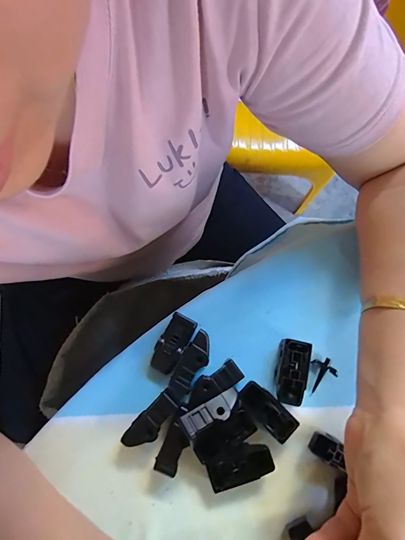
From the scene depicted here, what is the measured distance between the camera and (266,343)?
27.8 centimetres

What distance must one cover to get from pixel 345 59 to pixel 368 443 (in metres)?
0.224

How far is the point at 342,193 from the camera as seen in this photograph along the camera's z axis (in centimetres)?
117.6

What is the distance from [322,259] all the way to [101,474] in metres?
0.253

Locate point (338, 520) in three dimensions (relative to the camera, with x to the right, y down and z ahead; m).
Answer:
(0.087, 0.160, 0.211)

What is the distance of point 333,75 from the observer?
20.1cm

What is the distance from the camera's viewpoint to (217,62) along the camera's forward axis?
19.2cm

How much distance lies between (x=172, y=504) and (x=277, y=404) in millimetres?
113

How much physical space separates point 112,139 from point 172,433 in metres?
0.215

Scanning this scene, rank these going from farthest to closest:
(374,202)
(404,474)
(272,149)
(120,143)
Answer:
(272,149) → (374,202) → (120,143) → (404,474)

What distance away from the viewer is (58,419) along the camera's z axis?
0.269 meters

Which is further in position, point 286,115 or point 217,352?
point 217,352

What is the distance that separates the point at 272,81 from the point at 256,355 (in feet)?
0.664

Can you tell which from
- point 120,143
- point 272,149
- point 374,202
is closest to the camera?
point 120,143

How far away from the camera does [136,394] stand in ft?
0.900

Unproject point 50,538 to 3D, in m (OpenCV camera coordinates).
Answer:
(-0.092, 0.162, 0.200)

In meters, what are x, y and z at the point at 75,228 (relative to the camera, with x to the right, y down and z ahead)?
(-0.105, -0.034, 0.273)

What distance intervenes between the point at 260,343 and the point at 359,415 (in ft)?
0.302

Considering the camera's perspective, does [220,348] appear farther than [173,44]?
Yes

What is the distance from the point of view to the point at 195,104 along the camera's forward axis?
20.9cm

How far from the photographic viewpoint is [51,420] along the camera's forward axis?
271 mm

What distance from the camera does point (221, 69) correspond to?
0.196 metres

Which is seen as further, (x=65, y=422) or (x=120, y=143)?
(x=65, y=422)
